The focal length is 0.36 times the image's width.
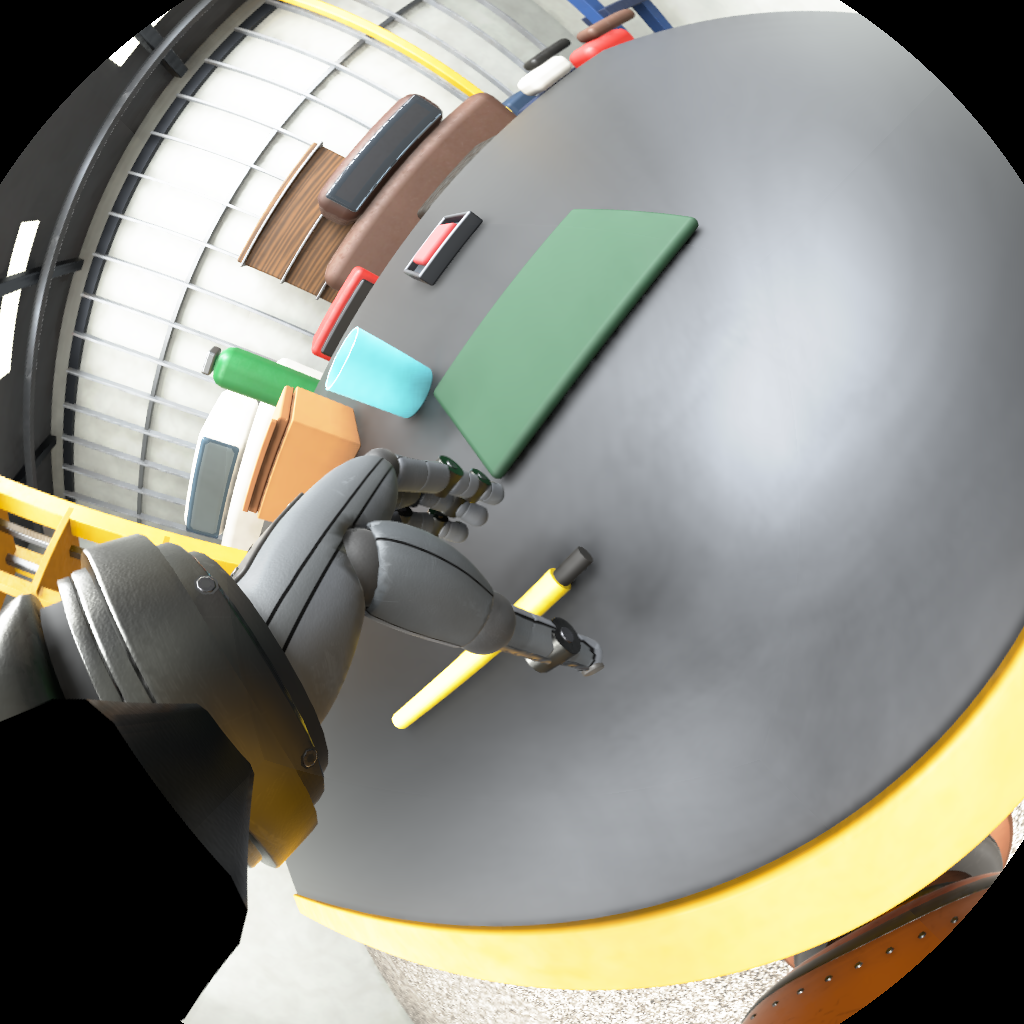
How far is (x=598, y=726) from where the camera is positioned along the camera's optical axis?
0.146 meters

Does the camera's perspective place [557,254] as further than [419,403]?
No

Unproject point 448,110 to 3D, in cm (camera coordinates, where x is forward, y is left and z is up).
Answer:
(213.6, 67.1, 424.2)

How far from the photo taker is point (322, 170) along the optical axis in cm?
189.8

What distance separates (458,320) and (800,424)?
1.081ft

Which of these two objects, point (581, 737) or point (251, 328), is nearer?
point (581, 737)

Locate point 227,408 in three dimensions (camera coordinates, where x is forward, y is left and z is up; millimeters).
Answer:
(2476, 2524, 918)

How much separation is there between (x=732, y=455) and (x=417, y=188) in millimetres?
2956

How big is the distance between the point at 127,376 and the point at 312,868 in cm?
494.2

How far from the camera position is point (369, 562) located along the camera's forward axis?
75mm

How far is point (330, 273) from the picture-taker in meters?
2.034

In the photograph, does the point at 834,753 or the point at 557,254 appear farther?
the point at 557,254

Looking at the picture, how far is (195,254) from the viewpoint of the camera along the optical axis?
2028 millimetres

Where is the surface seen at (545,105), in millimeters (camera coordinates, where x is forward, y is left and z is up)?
(456, -76, 923)

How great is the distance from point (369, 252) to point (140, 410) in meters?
3.464

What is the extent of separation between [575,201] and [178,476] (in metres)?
5.367

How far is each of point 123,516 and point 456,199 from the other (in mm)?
5980

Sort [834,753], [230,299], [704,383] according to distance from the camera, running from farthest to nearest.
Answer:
[230,299] > [704,383] > [834,753]

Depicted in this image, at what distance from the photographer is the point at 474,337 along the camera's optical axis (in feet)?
0.942

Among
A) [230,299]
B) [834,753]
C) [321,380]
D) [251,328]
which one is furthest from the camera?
[251,328]

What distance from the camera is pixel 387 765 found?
0.253 metres

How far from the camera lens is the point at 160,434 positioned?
2854 mm

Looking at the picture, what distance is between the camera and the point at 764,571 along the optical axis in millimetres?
116
